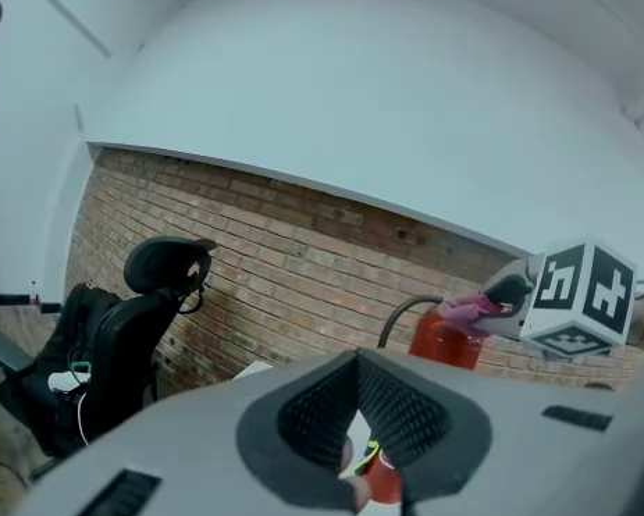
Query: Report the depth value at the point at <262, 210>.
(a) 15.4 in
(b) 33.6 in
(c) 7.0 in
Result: b
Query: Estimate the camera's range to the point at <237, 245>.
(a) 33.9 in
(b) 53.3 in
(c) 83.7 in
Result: a
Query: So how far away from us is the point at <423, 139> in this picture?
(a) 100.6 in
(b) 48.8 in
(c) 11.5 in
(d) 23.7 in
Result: d
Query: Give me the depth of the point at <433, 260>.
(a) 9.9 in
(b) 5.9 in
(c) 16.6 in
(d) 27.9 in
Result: d
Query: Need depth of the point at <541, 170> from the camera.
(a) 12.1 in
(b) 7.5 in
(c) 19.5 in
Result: c
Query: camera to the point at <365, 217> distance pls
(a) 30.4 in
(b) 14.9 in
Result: a
